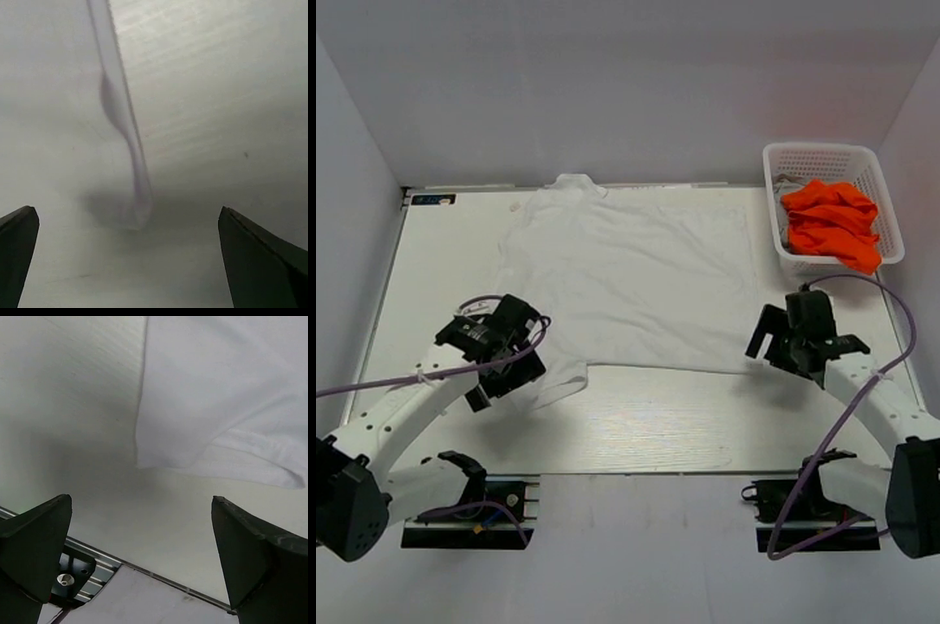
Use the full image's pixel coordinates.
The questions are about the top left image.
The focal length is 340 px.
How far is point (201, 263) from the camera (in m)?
0.191
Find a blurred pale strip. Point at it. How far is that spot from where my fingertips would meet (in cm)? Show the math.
Where the fingertips would meet: pixel (127, 216), depth ≈ 14.9 cm
Blurred pale strip: pixel (120, 121), depth ≈ 17.7 cm
Ahead = object depth - fingertip depth = 17.7 - 14.9 = 2.8 cm
Right of the fingertips ≈ -0.5 cm
Down from the fingertips ≈ -4.6 cm
Straight-line distance = √(ahead² + right² + down²) = √(2.8² + (-0.5)² + (-4.6)²) = 5.4 cm
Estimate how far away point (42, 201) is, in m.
0.202
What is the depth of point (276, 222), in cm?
17.5
